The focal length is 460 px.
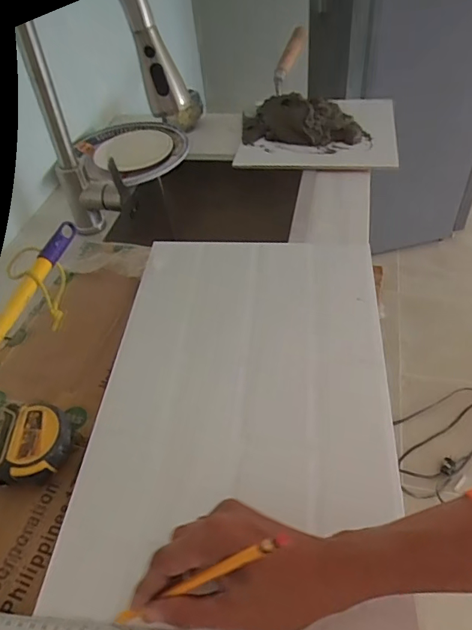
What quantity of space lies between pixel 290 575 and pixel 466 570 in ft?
0.37

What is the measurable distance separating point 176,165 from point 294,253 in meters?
0.38

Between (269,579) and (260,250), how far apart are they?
41.5 cm

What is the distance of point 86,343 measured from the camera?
566 mm

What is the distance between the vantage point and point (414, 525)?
31.6 centimetres

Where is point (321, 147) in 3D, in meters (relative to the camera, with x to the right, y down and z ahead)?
(0.166, -0.325, 0.897)

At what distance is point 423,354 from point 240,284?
127.9cm

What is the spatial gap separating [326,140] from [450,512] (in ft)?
2.49

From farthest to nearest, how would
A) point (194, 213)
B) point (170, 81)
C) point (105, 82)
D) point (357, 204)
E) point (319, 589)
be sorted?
point (105, 82)
point (194, 213)
point (357, 204)
point (170, 81)
point (319, 589)

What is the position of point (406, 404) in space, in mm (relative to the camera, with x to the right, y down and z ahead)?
(591, 310, 1604)

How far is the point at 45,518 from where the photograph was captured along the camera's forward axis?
1.425 feet

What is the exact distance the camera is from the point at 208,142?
3.302ft

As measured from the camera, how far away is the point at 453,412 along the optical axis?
1582 millimetres

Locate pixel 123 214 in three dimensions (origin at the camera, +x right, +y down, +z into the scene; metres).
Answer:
(-0.211, -0.188, 0.867)

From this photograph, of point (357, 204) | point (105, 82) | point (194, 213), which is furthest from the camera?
point (105, 82)

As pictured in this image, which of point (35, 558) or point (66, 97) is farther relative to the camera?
point (66, 97)

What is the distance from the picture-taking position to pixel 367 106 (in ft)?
3.23

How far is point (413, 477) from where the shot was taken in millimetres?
1397

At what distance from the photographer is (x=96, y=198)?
724mm

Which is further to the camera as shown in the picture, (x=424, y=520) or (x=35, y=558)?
(x=35, y=558)

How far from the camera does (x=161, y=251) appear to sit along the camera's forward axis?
0.64 metres

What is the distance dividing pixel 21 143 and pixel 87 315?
112.7 centimetres

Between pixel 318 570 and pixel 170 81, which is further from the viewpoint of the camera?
pixel 170 81
